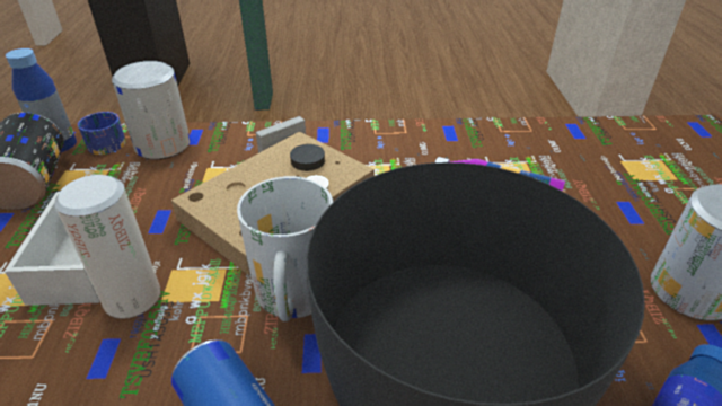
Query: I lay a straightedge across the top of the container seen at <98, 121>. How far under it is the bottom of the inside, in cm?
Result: 3.1 centimeters
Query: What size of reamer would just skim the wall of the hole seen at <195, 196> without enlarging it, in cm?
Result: 1.7 centimeters
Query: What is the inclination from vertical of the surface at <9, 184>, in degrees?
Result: 0 deg
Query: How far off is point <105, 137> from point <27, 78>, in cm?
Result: 11.0 centimeters
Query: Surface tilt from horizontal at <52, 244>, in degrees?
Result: 89 deg
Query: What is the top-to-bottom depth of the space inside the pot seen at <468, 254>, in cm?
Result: 12.1 centimeters
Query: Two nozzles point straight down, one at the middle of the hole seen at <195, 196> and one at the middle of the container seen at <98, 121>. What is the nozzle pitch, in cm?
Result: 22.9 centimeters
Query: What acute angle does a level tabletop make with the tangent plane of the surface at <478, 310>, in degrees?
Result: 0 deg
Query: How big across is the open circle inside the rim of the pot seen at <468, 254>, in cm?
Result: 23.5 centimeters
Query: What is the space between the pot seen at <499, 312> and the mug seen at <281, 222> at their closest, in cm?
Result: 0.6 centimeters
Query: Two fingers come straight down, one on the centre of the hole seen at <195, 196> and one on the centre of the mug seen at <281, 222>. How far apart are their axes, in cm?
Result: 16.1 centimeters
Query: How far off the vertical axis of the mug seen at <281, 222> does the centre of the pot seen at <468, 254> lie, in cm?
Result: 16.6 centimeters
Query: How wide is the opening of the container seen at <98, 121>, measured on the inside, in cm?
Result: 4.8 centimeters
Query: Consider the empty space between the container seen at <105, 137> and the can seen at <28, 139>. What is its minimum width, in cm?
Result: 2.2 centimeters
